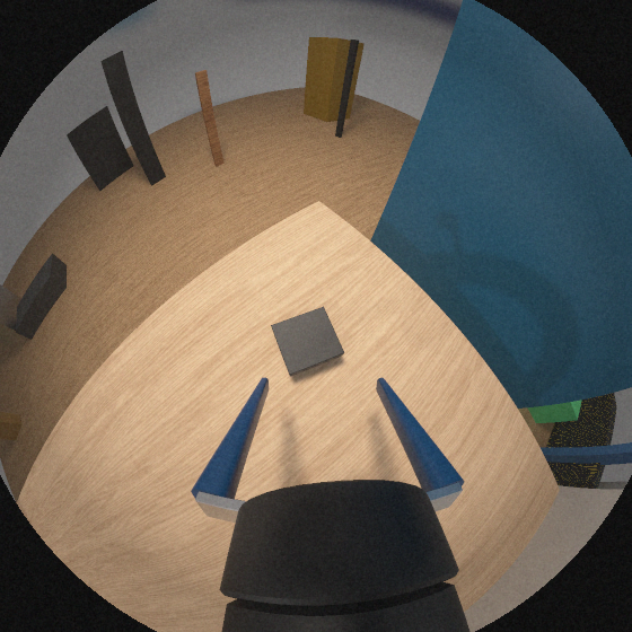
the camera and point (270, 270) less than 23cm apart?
no
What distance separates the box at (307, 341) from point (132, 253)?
168.2cm
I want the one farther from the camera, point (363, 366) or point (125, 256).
point (125, 256)
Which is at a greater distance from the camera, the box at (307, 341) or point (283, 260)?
point (283, 260)
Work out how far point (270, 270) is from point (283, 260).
2.5cm
